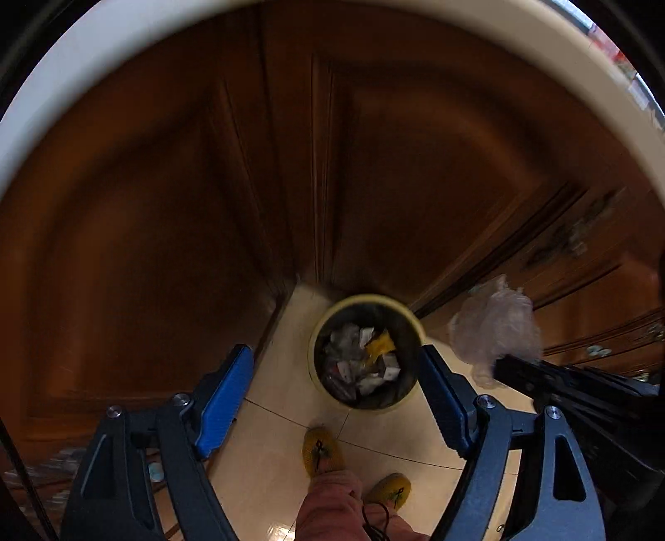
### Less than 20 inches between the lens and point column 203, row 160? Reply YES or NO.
YES

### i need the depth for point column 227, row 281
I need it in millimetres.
Approx. 316 millimetres

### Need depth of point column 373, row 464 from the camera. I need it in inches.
Approx. 22.0 inches

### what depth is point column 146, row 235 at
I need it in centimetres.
Approx. 14.6 centimetres

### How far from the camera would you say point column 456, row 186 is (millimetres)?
Approx. 212 millimetres

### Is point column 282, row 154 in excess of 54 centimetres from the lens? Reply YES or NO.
NO

